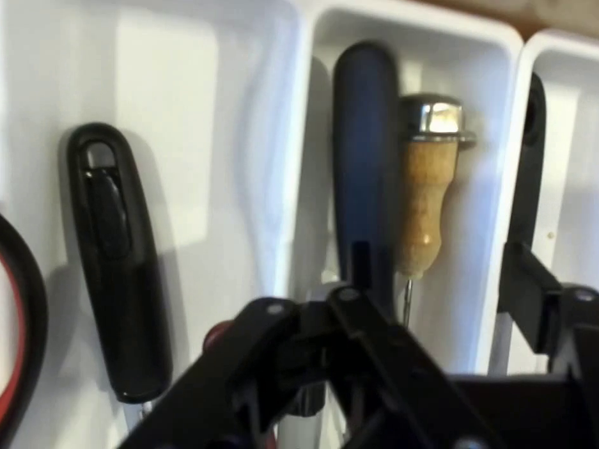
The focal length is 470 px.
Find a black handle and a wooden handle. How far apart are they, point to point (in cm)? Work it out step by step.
Black handle: pixel (362, 161), depth ≈ 17.5 cm
Wooden handle: pixel (427, 200), depth ≈ 20.1 cm
Difference in the image plane ≈ 3.1 cm
Depth difference = 20.1 - 17.5 = 2.6 cm
Straight-line distance = sqrt(difference in the image plane^2 + depth difference^2) = sqrt(3.1^2 + 2.6^2) = 4.0 cm
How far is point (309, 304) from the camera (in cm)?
13.0
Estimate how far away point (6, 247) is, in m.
0.133
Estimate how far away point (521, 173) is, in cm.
22.6
